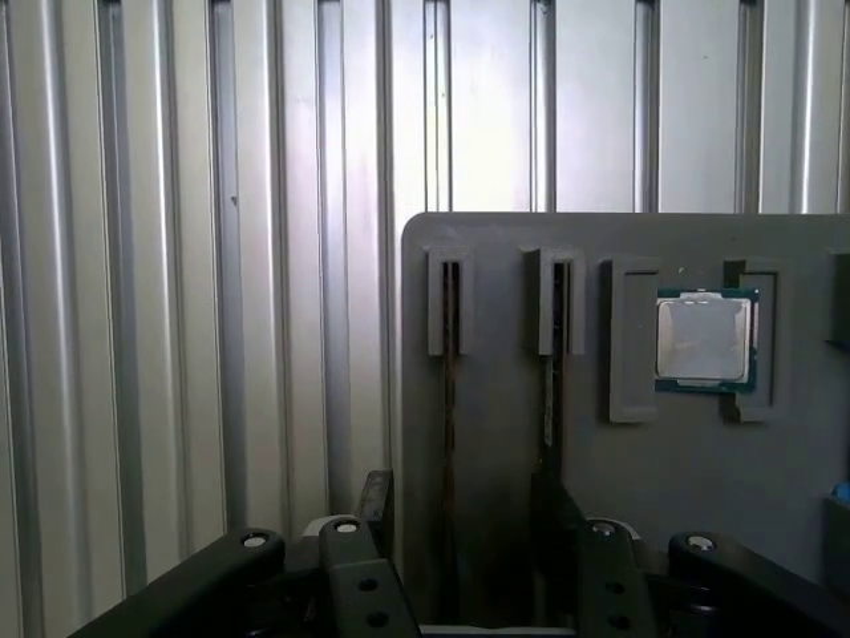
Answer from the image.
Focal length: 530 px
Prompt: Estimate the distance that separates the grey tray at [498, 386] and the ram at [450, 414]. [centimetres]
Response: 2.1cm

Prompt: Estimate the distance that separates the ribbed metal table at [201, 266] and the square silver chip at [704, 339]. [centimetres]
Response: 18.3cm

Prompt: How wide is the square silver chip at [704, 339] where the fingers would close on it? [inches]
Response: 1.3in

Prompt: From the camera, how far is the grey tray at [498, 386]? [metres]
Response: 0.191m

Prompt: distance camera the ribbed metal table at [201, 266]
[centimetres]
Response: 19.3cm

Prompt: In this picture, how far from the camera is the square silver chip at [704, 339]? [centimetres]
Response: 18.4cm

